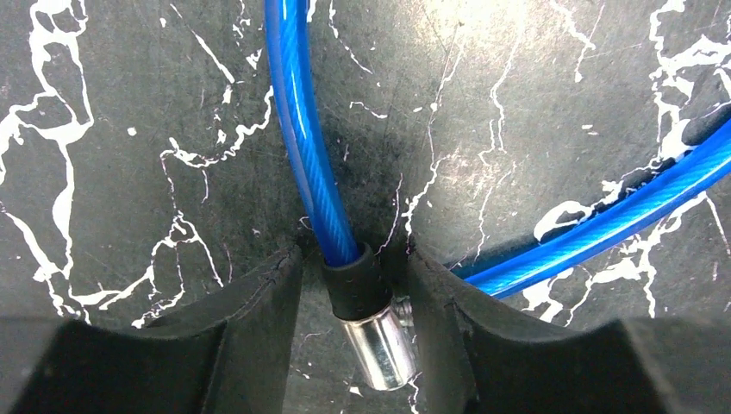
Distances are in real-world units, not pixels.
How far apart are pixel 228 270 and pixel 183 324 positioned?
85 mm

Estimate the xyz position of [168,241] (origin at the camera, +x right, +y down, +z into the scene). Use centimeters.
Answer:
(-7.7, 1.2, 15.0)

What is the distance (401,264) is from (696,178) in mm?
108

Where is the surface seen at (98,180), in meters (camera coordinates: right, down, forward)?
(-0.098, -0.011, 0.139)

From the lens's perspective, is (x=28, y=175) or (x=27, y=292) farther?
(x=27, y=292)

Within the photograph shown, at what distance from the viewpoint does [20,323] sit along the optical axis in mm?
34

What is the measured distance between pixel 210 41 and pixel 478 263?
127 millimetres

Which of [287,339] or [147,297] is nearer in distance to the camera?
[287,339]

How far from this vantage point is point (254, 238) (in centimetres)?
14.9

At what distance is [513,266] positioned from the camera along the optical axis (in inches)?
5.72

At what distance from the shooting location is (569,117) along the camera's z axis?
127 millimetres

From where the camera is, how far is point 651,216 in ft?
0.434

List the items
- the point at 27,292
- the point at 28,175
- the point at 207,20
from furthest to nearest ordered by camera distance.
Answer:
the point at 27,292, the point at 28,175, the point at 207,20

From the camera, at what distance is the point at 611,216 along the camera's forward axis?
0.450ft

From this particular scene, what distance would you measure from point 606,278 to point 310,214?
0.127 m

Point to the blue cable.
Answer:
(297, 112)

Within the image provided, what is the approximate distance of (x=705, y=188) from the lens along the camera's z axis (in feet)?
0.424

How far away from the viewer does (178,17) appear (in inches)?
4.54
